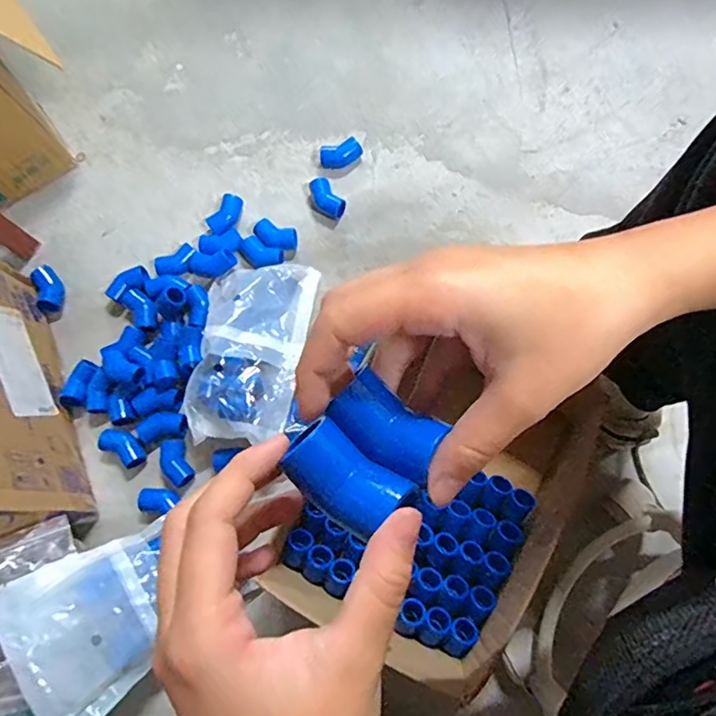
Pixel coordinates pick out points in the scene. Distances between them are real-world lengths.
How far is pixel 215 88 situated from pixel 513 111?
409 mm

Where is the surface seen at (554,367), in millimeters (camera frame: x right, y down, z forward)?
(64, 3, 174)

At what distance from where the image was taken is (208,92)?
2.546 feet

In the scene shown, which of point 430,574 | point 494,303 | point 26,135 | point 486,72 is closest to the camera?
point 494,303

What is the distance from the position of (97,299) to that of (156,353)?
0.125 meters

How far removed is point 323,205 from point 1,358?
0.390 metres

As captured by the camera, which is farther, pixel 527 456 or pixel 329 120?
pixel 329 120

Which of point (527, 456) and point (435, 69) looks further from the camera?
point (435, 69)

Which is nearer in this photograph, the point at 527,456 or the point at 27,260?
the point at 527,456

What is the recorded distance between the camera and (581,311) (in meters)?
0.171

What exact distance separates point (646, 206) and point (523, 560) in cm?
35.3

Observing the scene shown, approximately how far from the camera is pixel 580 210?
0.681 metres

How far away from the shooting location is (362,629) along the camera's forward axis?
171mm

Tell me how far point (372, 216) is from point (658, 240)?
55.1 cm

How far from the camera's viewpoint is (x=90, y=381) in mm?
659

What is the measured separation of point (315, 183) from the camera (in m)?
0.707

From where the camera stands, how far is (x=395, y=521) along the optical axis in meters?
0.179

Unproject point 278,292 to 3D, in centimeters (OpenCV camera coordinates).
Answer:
(-9.2, -7.7, 65.9)

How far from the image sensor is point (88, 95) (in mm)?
775

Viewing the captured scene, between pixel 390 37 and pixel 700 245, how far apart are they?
0.730m

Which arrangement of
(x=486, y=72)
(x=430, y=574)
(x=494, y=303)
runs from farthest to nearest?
(x=486, y=72), (x=430, y=574), (x=494, y=303)

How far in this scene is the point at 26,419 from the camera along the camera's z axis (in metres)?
0.588

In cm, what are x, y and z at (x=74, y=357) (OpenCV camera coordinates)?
(-33.6, 0.0, 68.3)
